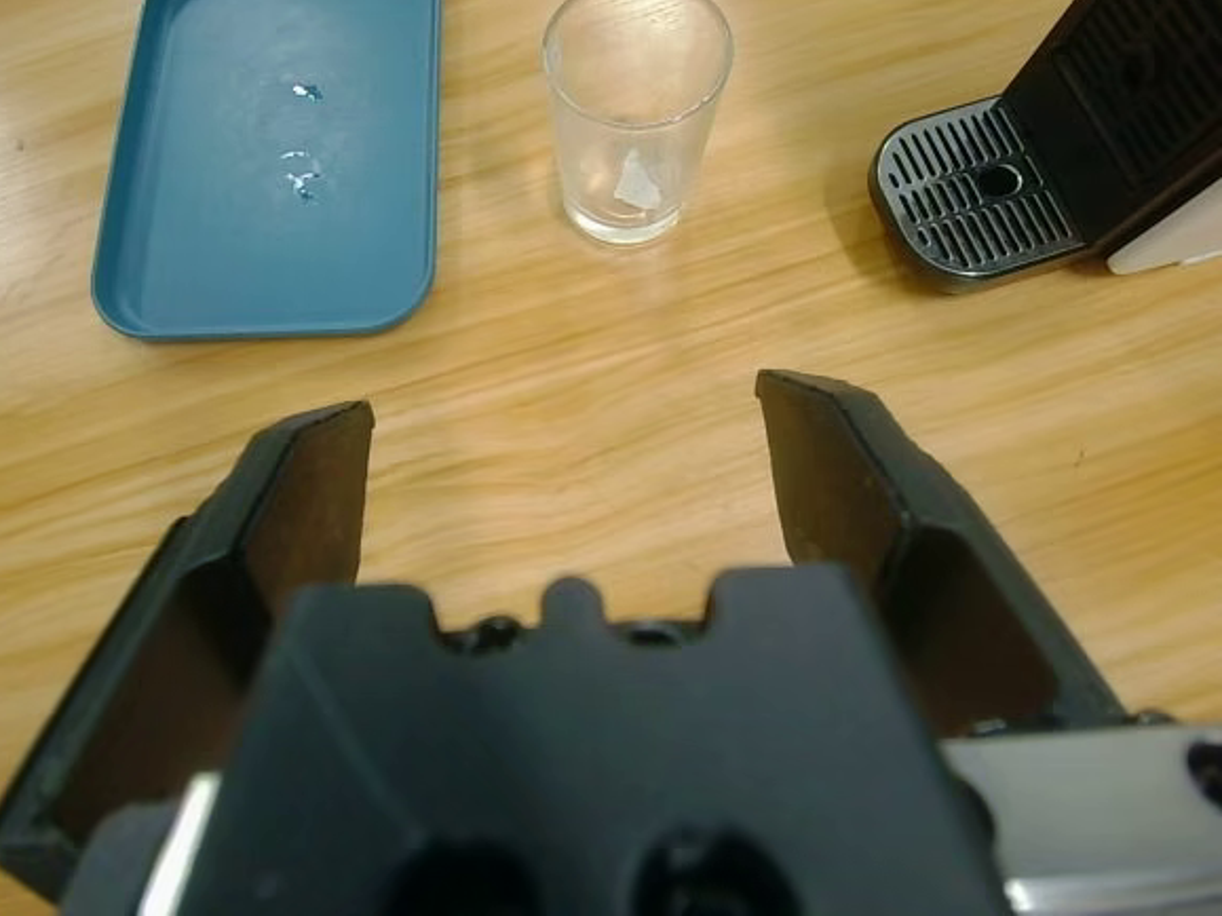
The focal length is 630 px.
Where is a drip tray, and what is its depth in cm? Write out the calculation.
Position in the image: (961, 193)
Opposite edges: (918, 118), (1009, 273)
Apparent span = √((1009 − 918)² + (273 − 118)²) = 180 px
Physical span ≈ 8.4 cm
Depth = focal length × physical span / apparent span = 630 × 8.4 / 180 = 29.4 cm
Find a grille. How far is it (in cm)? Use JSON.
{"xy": [1140, 62], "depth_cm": 22.1}
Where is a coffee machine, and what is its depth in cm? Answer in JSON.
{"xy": [1092, 161], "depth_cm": 25.4}
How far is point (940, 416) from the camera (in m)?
0.283
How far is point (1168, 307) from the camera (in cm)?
28.9
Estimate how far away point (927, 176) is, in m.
0.282
